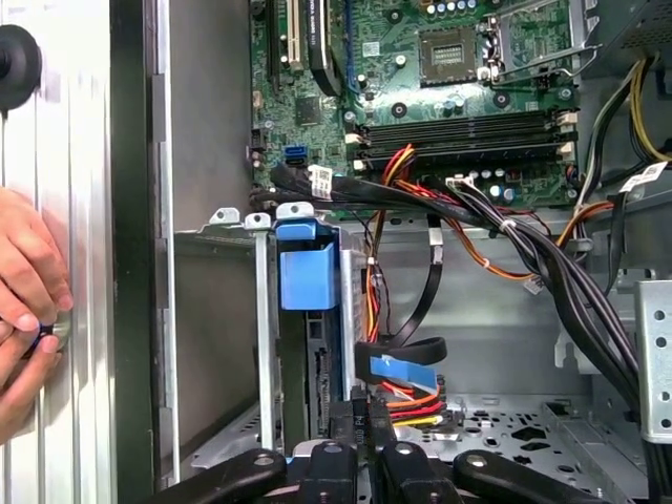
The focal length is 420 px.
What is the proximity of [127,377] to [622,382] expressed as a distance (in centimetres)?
21.9

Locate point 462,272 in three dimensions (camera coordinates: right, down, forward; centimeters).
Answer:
(10.0, 1.2, 32.4)

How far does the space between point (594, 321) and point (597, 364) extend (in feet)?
0.072

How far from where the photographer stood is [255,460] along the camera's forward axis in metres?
0.103

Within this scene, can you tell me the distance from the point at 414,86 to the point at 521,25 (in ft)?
0.279

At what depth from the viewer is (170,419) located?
18.6 cm

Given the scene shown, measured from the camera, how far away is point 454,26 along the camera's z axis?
1.020 ft

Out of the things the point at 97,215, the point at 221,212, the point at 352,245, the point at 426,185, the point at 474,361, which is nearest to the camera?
the point at 221,212

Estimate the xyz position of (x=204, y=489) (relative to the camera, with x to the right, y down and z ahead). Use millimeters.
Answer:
(-28, 51, 90)

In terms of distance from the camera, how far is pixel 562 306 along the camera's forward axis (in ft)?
0.661

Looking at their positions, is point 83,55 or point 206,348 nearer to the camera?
point 206,348

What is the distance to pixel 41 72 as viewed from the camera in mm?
409

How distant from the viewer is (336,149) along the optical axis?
32.7 centimetres

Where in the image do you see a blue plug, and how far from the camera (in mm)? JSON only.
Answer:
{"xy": [404, 372], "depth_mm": 193}

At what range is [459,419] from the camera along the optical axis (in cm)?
28.7

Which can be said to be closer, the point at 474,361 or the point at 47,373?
the point at 474,361

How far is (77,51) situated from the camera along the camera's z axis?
1.318 ft

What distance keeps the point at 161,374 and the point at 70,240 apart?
0.282 m
